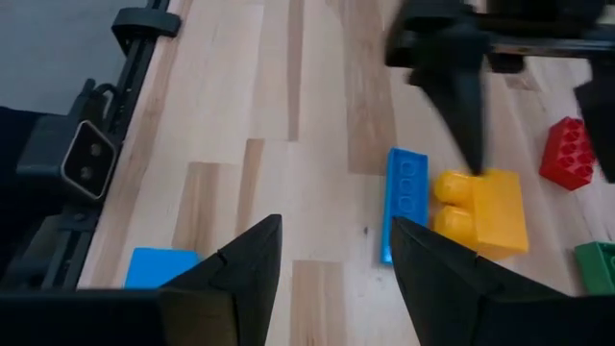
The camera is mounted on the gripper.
sideways alignment to the red block seen at x=569, y=159	Right: 222 millimeters
camera range to the blue block seen at x=406, y=197	248 millimeters
gap fingertips the yellow block seen at x=481, y=219	165 millimeters
the blue block seen at x=406, y=197 lateral side	Right
